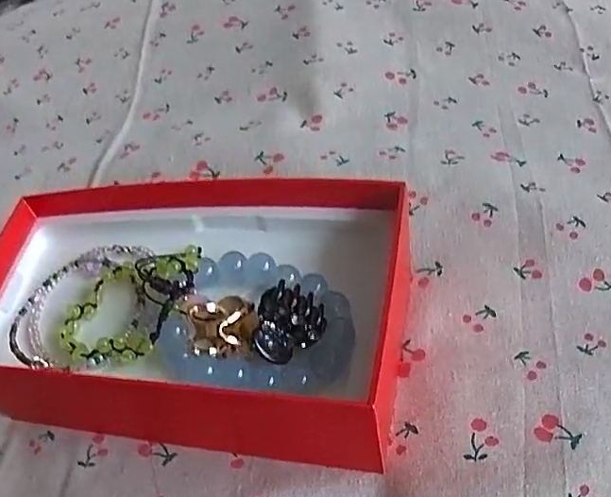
Which is closest to the camera between the red box near x=193, y=416 and the spot at x=105, y=66?
red box near x=193, y=416
Which is closest to the camera between the dark clip near x=288, y=320 and the spot at x=353, y=228?
dark clip near x=288, y=320
Which is closest to the camera between the spot at x=387, y=260 and the spot at x=441, y=260?
spot at x=387, y=260
